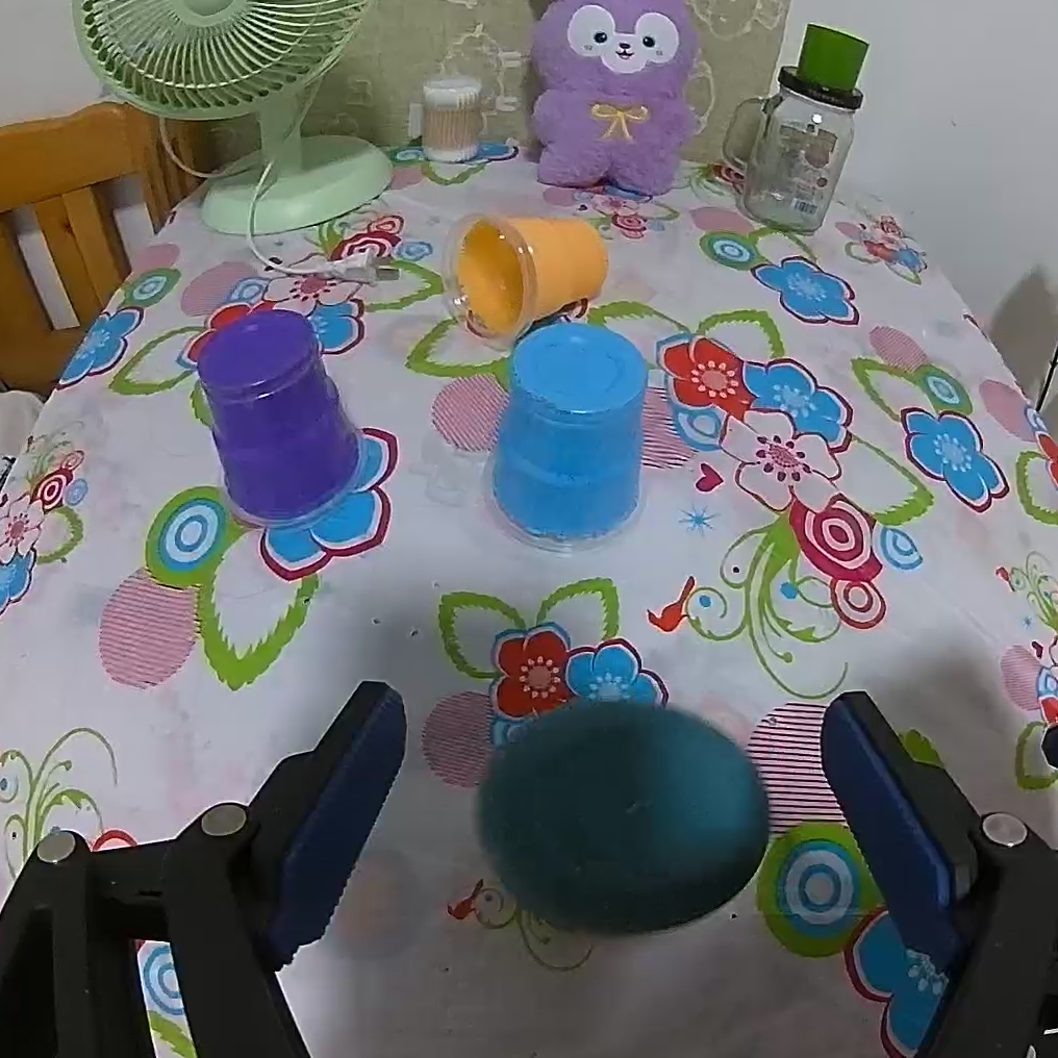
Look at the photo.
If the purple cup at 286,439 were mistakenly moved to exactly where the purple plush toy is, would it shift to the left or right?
right
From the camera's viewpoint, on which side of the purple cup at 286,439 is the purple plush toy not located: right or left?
left
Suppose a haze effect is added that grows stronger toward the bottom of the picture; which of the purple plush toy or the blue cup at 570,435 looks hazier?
the blue cup
